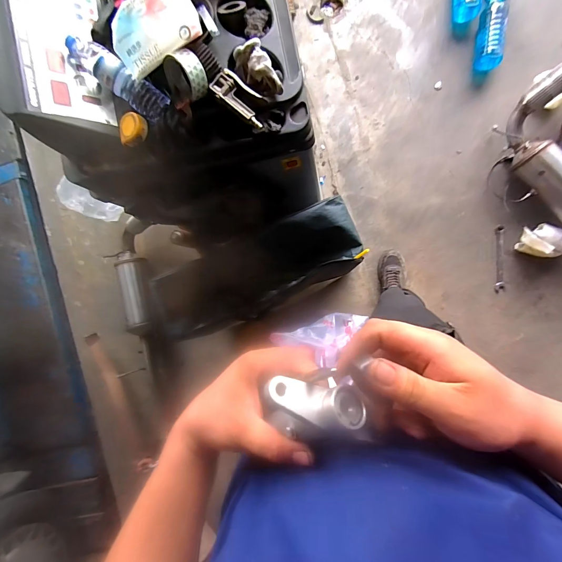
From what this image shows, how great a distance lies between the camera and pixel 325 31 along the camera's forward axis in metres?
1.398

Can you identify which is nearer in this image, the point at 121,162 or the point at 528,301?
the point at 121,162

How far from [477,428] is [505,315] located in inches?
48.89

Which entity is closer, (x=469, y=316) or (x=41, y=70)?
(x=41, y=70)

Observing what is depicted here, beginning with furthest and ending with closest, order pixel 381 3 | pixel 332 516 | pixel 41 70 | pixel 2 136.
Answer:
pixel 2 136 > pixel 381 3 > pixel 41 70 > pixel 332 516

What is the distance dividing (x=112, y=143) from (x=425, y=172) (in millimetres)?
1110

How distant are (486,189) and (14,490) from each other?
2.261m

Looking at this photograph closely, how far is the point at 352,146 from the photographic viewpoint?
4.344 ft

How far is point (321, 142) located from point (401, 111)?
354 mm

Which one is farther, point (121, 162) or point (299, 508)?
point (121, 162)

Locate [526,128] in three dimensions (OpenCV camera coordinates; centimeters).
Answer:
(91.9, -57.2, 116.0)

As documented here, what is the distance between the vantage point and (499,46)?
1.233 m

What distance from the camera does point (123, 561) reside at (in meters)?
0.287

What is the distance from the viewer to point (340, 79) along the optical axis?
4.511 ft

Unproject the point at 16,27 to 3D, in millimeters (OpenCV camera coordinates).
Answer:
(-490, -470, 573)

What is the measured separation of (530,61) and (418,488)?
1873 millimetres

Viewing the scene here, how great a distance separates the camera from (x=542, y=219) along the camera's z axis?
1.154 metres

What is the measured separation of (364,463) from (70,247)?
169.1cm

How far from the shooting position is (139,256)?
1.464 meters

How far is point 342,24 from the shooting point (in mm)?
1392

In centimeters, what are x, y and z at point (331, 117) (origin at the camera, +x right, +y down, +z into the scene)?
(21.6, -70.1, 132.9)

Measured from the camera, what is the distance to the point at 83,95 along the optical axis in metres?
0.626

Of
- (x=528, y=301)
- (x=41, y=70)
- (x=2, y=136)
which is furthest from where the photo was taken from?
(x=2, y=136)
